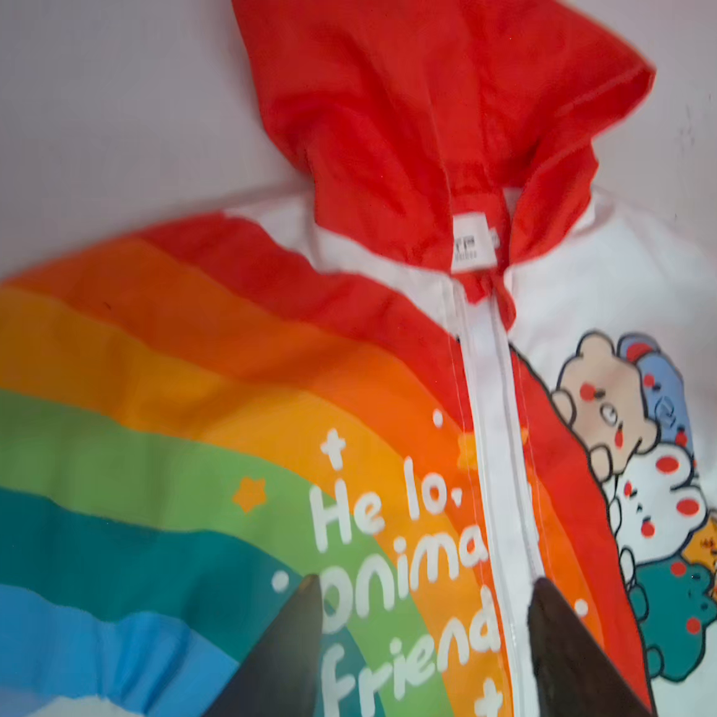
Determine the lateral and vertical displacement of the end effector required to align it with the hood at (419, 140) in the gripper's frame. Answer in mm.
Right: 1 mm / up: 88 mm.
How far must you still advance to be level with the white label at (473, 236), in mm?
201 mm.
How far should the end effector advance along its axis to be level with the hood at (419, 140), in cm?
18.9 cm.
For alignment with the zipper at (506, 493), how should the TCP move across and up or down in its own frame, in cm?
Right: 5.3 cm / down: 8.9 cm.
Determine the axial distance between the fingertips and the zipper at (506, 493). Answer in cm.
12.8 cm.
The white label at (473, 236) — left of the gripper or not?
No.
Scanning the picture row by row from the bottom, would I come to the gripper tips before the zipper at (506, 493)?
Yes.
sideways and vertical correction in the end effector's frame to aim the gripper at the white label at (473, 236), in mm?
Right: 35 mm / up: 39 mm.
